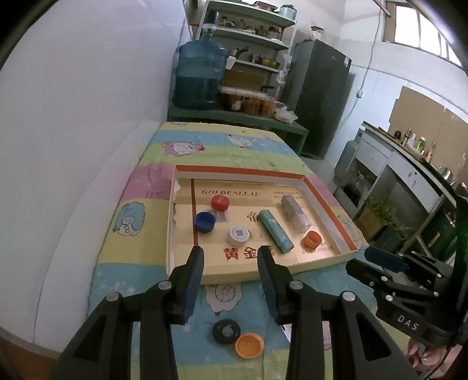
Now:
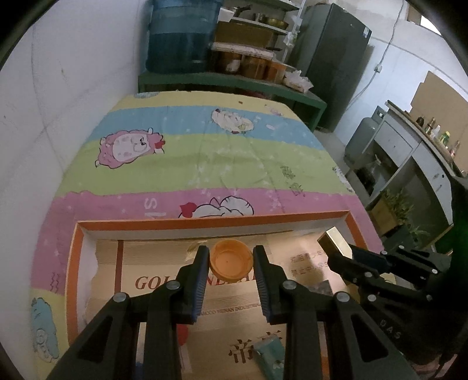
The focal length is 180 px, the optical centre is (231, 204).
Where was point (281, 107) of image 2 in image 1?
[270, 134]
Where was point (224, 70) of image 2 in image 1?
[230, 108]
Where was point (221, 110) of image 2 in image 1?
[232, 135]
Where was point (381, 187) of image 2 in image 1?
[365, 197]
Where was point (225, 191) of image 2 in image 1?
hidden
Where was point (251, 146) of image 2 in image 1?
[251, 153]
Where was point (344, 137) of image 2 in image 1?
[333, 161]
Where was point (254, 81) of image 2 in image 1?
[252, 117]
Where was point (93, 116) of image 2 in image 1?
[151, 130]
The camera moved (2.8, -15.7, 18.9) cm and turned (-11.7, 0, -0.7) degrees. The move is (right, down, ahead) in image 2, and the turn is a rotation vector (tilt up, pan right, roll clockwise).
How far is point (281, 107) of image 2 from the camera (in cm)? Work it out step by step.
Same point in image 1: (270, 134)
Lens distortion: too large to triangulate
Depth by eye ~ 46.5 cm
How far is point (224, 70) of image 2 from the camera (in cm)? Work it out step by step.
Same point in image 1: (230, 108)
Lens distortion: too large to triangulate
Depth by eye ~ 57.4 cm
